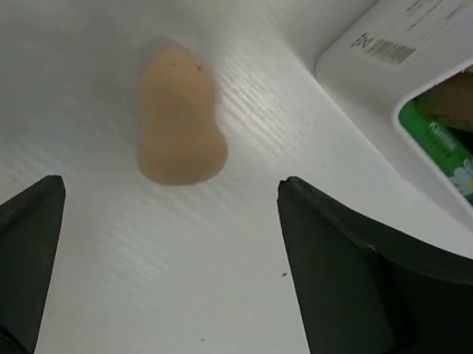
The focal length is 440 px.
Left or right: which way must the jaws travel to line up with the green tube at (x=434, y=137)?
Right.
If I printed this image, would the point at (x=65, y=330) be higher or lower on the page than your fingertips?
Lower.
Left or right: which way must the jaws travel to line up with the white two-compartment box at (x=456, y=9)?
Right.
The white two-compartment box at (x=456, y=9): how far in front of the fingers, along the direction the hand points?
About 0.042 m.
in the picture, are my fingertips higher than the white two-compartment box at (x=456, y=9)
No.
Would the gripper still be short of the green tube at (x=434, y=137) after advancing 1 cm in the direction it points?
Yes.
